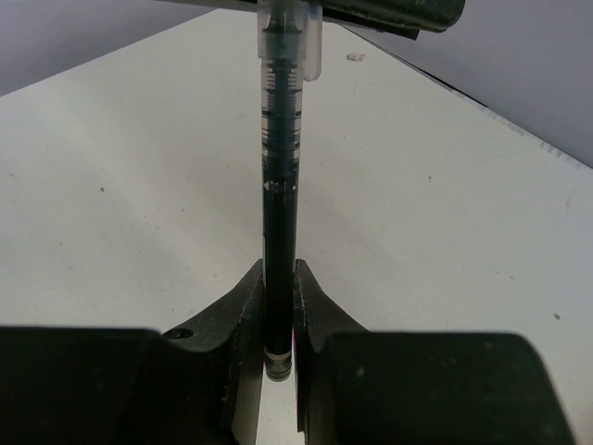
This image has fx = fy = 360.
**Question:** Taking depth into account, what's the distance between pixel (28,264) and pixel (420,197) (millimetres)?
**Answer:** 451 mm

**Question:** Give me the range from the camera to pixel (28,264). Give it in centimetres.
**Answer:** 38.3 cm

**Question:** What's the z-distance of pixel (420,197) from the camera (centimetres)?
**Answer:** 45.0 cm

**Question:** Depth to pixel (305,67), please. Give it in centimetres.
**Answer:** 8.3 cm

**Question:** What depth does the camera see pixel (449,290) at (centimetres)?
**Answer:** 38.6 cm

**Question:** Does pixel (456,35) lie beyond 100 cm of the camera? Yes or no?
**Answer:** no

